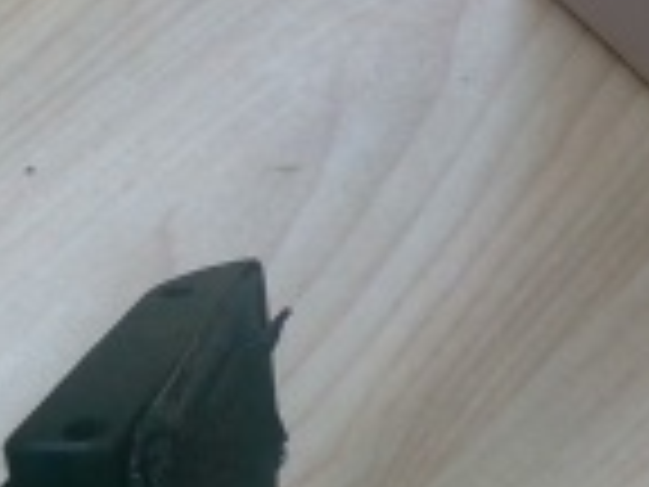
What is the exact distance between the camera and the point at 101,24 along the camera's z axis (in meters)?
0.256

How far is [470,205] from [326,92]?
4.4cm

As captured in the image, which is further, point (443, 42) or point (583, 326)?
point (443, 42)

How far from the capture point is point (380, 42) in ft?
0.803

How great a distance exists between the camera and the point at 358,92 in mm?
241

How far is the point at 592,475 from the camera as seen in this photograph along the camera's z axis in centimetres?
20.5

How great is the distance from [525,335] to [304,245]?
0.055 meters

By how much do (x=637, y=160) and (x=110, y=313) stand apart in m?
0.126

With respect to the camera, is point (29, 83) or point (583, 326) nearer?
point (583, 326)

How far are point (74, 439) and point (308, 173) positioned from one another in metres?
0.163

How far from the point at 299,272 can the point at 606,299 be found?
0.070 m

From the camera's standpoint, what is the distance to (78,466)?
7.6 cm

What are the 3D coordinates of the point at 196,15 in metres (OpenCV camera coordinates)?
(-0.029, -0.054, 0.254)

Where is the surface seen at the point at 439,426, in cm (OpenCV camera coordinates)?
(2.6, 4.0, 21.4)

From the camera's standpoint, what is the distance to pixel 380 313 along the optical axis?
224mm

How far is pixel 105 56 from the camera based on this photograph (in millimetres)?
253

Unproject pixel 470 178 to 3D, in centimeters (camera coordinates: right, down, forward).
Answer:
(3.5, -1.5, 23.0)

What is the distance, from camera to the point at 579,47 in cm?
23.7

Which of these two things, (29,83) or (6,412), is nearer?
(6,412)

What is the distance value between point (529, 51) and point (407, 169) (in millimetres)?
42

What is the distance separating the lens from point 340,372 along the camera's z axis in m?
0.221
